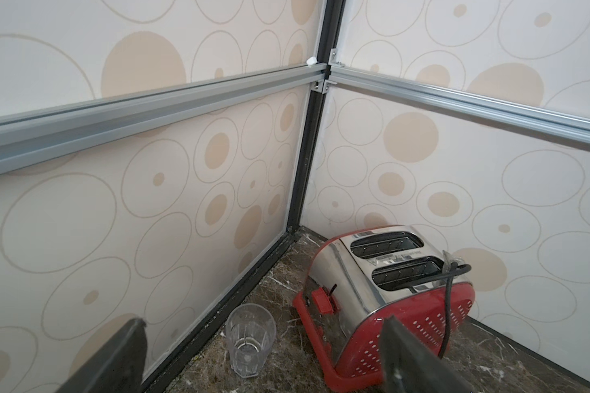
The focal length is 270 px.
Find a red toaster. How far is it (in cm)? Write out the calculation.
Position in the image: (378, 274)
Edge pixels: (306, 331), (467, 264)
Size in the image = √((467 − 306)² + (331 − 264)²) = 174 px
Actual size ≈ 28.6 cm
Distance from the camera = focal length × actual size ÷ size in the image = 270 × 28.6 ÷ 174 = 44.4 cm
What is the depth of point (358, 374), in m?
0.45
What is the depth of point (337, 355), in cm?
44.3
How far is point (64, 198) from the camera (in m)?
0.27
